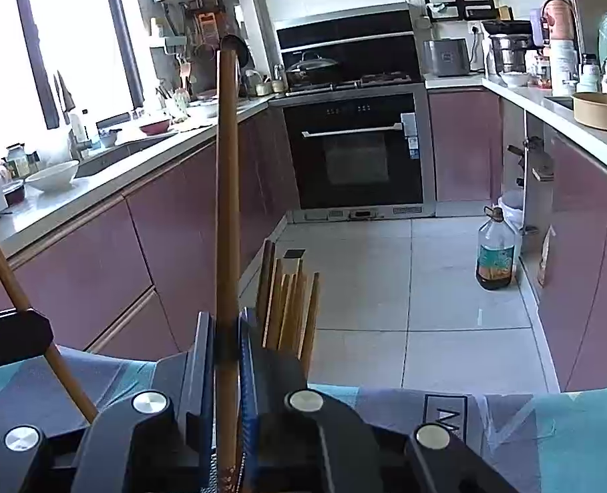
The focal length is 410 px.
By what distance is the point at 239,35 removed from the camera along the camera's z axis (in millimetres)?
2577

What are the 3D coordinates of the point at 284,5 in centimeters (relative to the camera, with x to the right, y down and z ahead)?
(-6.4, -163.1, 244.4)

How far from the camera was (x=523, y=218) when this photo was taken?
5.048 feet

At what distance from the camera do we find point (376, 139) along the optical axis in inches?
87.28

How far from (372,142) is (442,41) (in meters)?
0.705

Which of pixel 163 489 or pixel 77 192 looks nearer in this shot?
pixel 163 489

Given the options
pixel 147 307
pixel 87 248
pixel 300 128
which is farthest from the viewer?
pixel 300 128

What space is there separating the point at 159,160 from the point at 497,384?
133.6cm

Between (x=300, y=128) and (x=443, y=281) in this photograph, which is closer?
(x=443, y=281)

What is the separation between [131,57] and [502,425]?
98.19 inches

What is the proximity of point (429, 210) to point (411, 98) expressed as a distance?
0.654 meters

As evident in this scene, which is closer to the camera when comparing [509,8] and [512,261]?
[512,261]

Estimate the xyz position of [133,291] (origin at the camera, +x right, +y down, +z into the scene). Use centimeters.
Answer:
(-49.0, 13.6, 112.0)

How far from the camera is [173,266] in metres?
1.334

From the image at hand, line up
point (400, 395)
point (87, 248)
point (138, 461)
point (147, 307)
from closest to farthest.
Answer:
point (138, 461), point (400, 395), point (87, 248), point (147, 307)

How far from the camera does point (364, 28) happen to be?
228.3 centimetres

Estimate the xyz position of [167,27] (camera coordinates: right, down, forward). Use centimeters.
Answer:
(-79.6, -136.4, 217.2)

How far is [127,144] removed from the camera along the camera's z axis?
160.6cm

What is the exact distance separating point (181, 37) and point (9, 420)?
247.1 cm

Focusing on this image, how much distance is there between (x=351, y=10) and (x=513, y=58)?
1.143 metres

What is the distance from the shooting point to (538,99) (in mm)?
1157

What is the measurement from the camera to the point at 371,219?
2.458 metres

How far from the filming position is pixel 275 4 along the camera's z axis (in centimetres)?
245.5
